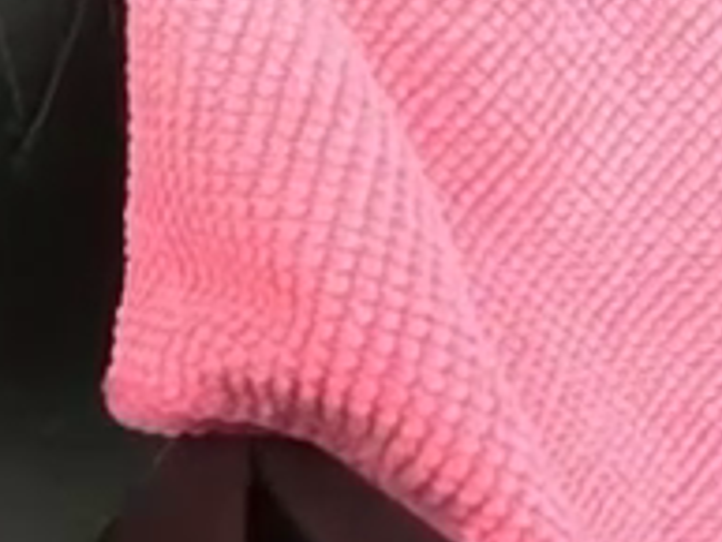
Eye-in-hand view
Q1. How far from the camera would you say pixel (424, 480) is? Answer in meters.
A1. 0.103 meters

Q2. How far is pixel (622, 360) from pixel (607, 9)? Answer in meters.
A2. 0.035 meters

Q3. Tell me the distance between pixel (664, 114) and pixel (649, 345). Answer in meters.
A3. 0.023 meters

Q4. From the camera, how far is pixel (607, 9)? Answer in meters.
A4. 0.122 meters

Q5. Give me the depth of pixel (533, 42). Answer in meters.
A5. 0.119 meters

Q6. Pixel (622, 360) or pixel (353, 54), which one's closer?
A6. Pixel (353, 54)

